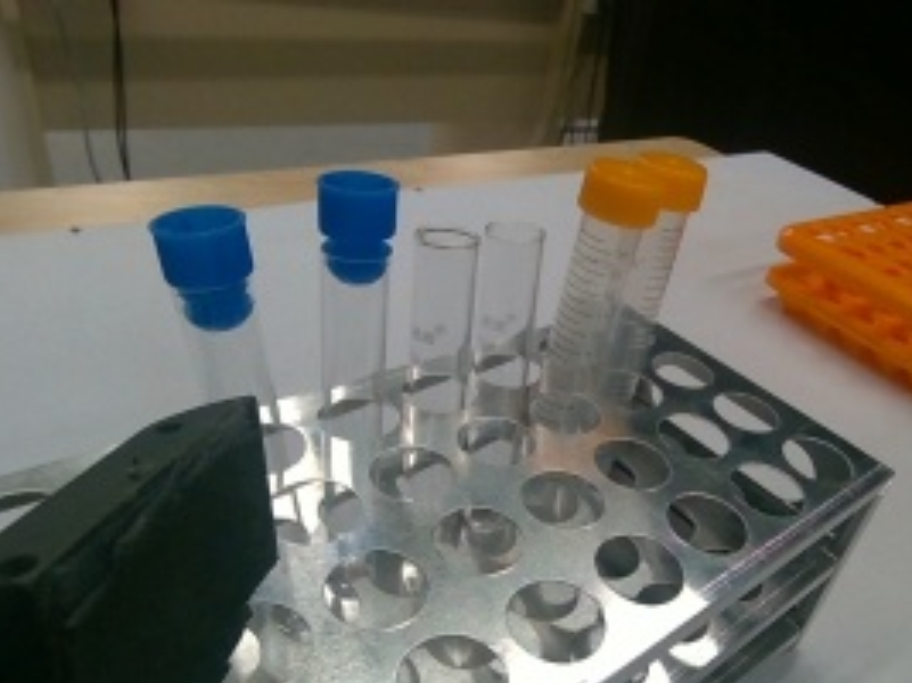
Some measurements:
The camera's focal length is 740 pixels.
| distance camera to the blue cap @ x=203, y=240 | 0.126 meters |
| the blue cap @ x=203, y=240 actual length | 0.023 meters |
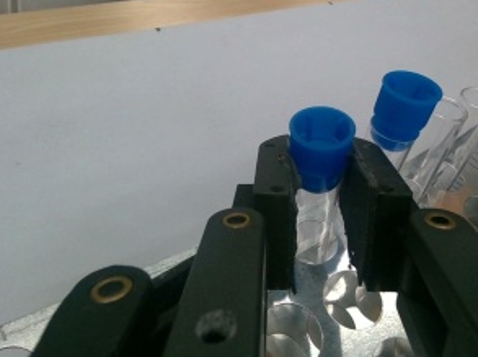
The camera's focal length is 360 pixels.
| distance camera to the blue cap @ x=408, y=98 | 0.079 meters |
